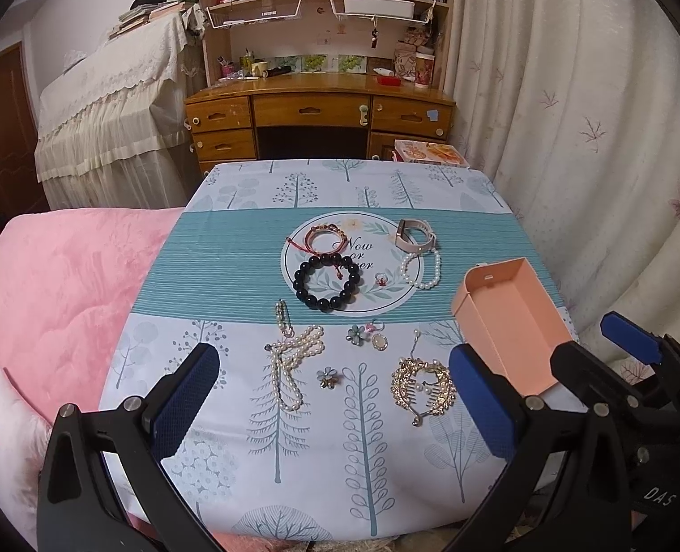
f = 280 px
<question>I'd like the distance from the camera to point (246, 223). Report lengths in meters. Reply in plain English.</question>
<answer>Point (246, 223) has a depth from the camera of 0.446 meters.</answer>
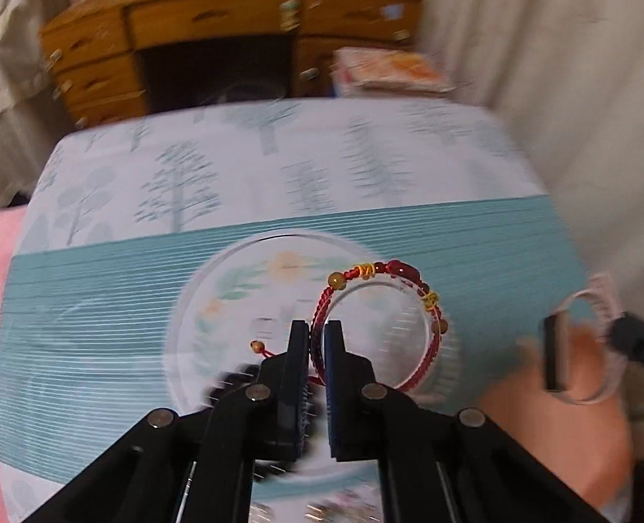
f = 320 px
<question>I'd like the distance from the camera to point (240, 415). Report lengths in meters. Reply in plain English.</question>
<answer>Point (240, 415) has a depth from the camera of 0.067 meters.</answer>
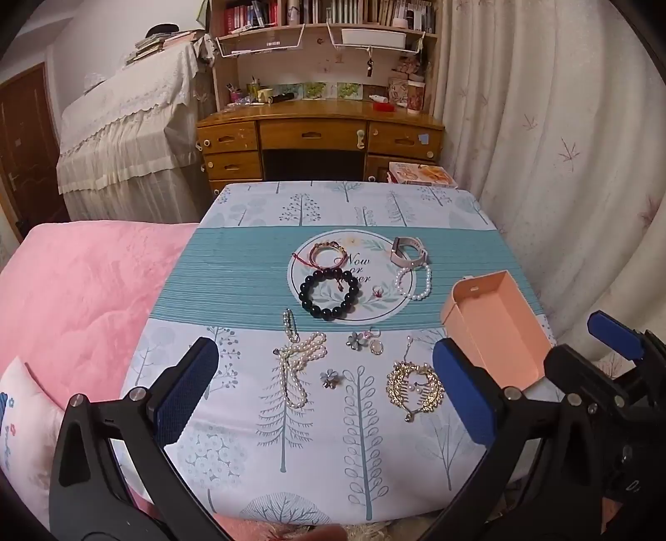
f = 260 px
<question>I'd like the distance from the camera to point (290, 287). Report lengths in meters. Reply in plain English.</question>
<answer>Point (290, 287) has a depth from the camera of 0.389 meters.</answer>
